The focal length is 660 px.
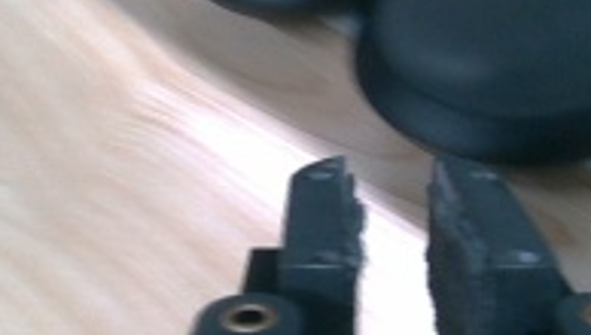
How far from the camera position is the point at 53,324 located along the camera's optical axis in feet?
0.640

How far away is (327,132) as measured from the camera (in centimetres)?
20.8

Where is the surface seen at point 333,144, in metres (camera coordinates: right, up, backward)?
(0.012, 0.007, -0.205)

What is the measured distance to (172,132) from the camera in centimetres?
22.4

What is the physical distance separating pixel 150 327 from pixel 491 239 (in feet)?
0.426

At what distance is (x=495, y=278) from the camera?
2.90 inches

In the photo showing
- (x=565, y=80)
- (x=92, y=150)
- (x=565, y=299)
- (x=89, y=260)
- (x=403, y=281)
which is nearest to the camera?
(x=565, y=299)

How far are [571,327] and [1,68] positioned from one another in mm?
248

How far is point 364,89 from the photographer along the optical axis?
17.6 centimetres

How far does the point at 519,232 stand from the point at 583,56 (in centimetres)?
9.4

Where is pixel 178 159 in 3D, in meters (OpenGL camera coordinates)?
(-0.038, 0.002, -0.217)

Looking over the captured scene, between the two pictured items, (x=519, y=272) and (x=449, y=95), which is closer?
(x=519, y=272)

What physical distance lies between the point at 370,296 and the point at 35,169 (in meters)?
0.126

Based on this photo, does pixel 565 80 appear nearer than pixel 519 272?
No

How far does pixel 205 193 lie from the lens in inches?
8.15

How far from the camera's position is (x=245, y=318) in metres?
0.074

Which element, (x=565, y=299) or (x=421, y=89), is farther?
(x=421, y=89)

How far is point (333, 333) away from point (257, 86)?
156 millimetres

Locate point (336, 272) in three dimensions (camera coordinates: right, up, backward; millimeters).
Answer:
(5, -12, -77)

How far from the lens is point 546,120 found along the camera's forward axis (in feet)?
0.505

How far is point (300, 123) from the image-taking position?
21.3 cm

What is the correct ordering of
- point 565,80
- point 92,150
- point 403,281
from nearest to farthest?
point 565,80 → point 403,281 → point 92,150

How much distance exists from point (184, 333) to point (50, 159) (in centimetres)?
8.6
